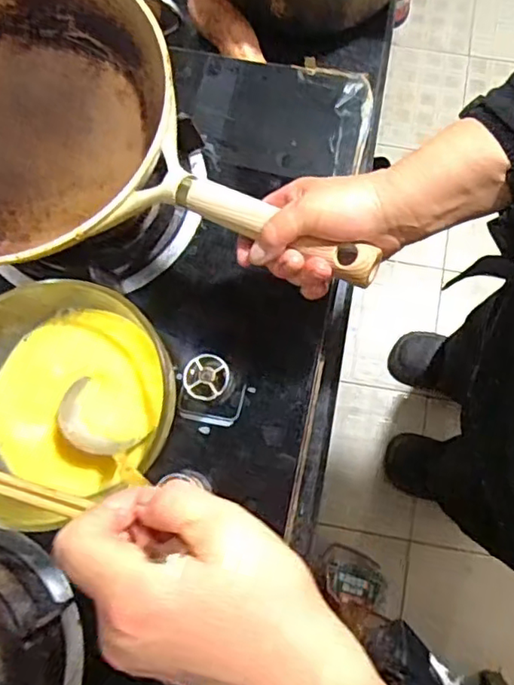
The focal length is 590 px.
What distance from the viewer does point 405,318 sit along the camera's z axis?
1.298 meters

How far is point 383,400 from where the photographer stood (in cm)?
132.8

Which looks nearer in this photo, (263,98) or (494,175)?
(494,175)

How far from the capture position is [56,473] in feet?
1.669

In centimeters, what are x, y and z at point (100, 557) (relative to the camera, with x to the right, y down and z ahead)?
(-6.1, 8.4, 26.3)

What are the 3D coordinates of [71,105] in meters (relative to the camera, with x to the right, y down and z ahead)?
(-0.156, -0.202, 0.501)

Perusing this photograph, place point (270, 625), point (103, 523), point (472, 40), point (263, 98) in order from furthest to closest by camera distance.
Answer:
point (472, 40) → point (263, 98) → point (103, 523) → point (270, 625)

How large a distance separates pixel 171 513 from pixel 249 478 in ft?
0.816

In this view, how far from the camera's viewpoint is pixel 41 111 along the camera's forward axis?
50.0 cm

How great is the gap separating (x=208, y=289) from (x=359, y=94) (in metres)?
0.244

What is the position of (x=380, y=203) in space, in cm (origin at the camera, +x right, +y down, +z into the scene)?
(8.2, -9.2, 37.2)

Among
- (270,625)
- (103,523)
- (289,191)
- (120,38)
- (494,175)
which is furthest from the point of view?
(120,38)

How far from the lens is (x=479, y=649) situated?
1.190 metres

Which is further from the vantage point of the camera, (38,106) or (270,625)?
(38,106)

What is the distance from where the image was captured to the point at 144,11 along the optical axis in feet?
1.461

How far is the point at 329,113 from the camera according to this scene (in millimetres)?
546

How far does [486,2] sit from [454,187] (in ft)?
4.307

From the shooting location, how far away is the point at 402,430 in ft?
4.328

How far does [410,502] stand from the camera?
129.2cm

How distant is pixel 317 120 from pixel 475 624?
3.550 ft

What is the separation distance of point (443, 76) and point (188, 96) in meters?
1.101

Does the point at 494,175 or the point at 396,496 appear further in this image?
the point at 396,496

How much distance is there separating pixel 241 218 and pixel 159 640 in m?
0.259
